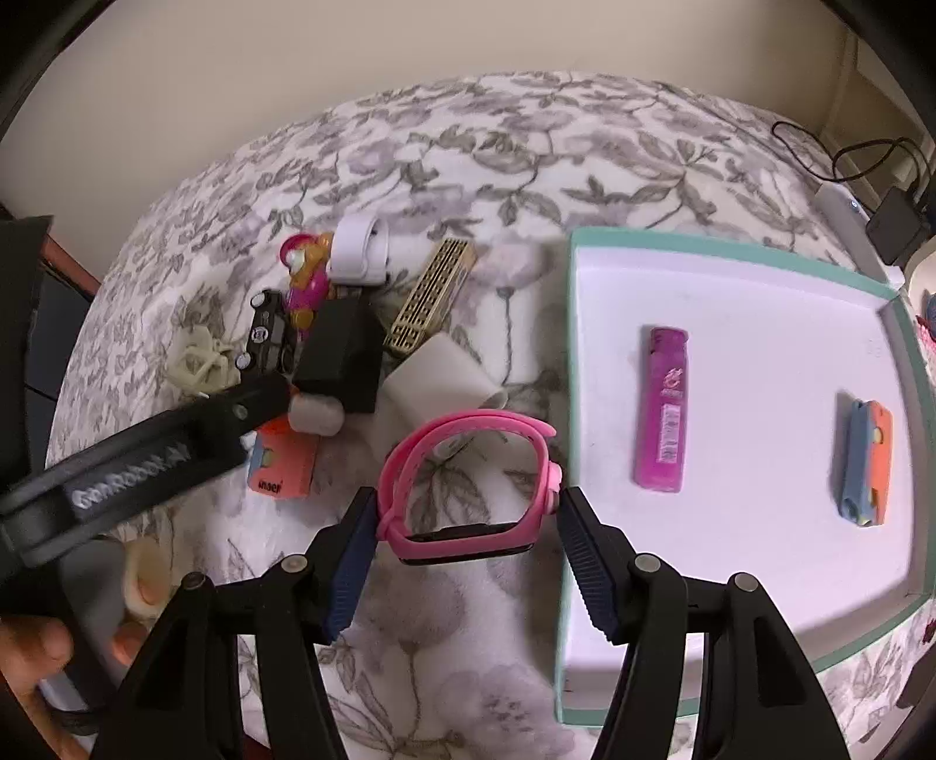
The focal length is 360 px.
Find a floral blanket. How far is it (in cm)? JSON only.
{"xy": [443, 660], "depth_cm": 13.9}
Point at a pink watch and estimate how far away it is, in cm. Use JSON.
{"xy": [460, 542], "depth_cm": 10.4}
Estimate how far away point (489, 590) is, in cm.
14.8
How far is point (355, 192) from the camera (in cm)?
25.8
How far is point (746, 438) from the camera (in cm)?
13.9
